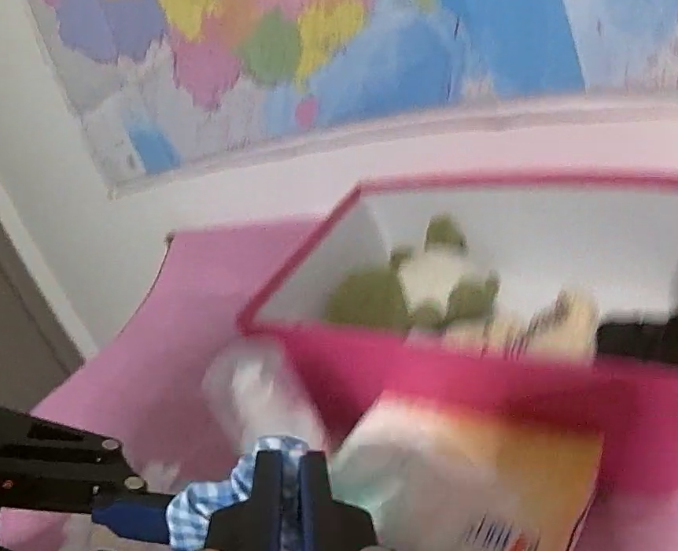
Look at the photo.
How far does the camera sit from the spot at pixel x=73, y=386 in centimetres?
~52.0 cm.
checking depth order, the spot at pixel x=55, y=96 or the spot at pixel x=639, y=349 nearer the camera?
The spot at pixel x=639, y=349.
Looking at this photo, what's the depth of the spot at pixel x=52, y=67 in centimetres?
~70.0 cm.
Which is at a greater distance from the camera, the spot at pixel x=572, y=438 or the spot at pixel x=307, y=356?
The spot at pixel x=307, y=356.
